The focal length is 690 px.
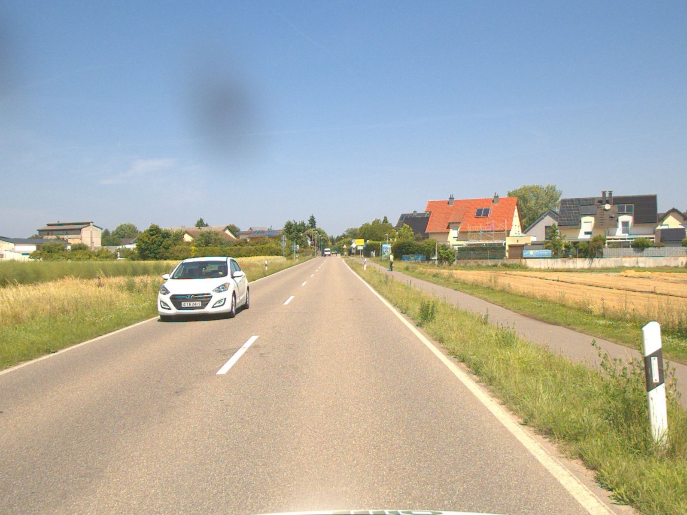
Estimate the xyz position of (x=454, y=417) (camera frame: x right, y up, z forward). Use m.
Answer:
(1.04, -1.44, 6.54)

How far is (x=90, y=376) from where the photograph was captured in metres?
8.87

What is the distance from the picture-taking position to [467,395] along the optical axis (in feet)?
24.4

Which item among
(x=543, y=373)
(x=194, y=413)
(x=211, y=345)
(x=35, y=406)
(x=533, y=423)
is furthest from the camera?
(x=211, y=345)

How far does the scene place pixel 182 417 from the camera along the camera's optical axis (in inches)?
253

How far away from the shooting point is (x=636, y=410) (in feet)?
18.8

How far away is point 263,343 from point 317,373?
295 cm

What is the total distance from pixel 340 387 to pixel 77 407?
110 inches

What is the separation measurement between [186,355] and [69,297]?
31.3 ft

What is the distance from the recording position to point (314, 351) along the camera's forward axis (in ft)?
35.4

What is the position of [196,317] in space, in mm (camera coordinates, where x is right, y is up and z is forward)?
(-3635, -1423, 17240)

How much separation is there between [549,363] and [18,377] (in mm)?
7074

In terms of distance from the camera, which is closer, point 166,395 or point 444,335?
point 166,395

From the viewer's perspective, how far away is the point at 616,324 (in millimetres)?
17550

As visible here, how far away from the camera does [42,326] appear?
14.1 m

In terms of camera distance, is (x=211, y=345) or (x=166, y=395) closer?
(x=166, y=395)

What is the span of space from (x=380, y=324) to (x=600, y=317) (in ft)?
27.3

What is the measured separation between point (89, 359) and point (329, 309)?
8804 mm

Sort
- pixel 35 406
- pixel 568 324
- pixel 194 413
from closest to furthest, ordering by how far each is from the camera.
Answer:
pixel 194 413
pixel 35 406
pixel 568 324

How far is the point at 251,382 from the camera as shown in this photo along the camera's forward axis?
27.2 ft

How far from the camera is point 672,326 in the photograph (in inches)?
642

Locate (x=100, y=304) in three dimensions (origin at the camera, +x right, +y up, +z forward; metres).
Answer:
(-6.51, -1.21, 18.67)

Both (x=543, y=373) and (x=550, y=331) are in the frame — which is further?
(x=550, y=331)
